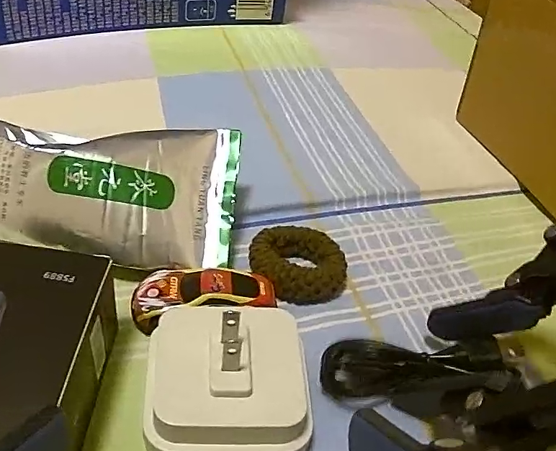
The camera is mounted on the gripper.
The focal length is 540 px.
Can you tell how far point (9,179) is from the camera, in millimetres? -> Close to 241 millimetres.
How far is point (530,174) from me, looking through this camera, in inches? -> Somewhere near 13.6 inches.
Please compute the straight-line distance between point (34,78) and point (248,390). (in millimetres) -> Estimated: 324 millimetres.
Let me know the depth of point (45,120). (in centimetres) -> Around 34.3 centimetres.
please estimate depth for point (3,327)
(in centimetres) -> That's 16.9 centimetres.
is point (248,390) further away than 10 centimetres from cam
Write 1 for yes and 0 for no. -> 1
